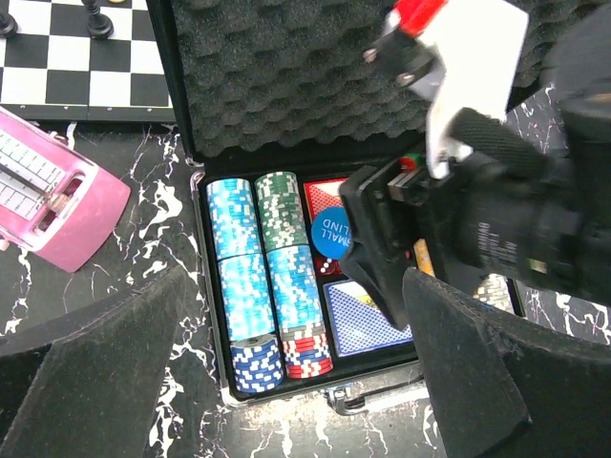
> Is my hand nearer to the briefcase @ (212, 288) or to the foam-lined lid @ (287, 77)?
The foam-lined lid
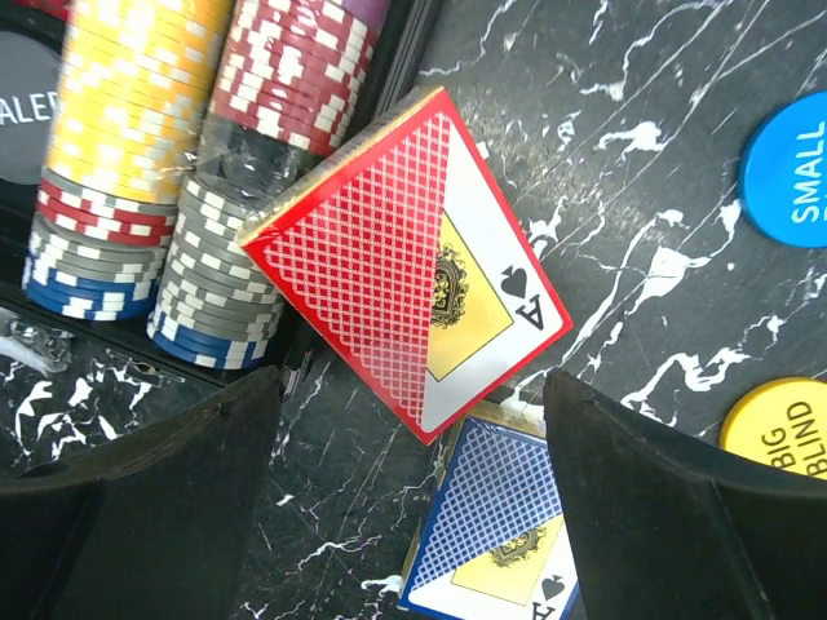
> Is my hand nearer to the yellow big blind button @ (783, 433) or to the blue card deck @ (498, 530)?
The blue card deck
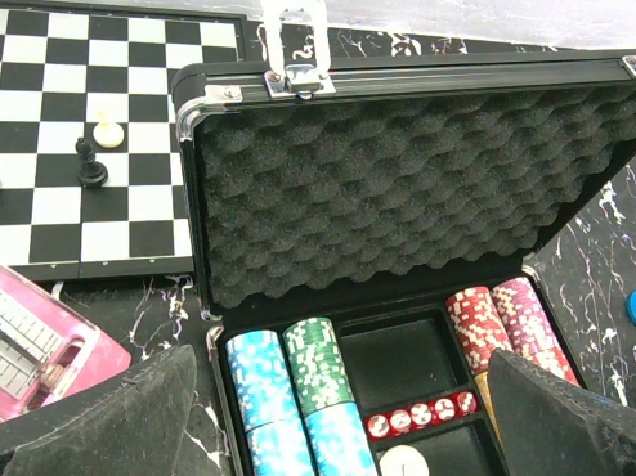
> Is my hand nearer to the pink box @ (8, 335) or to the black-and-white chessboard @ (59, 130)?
The pink box
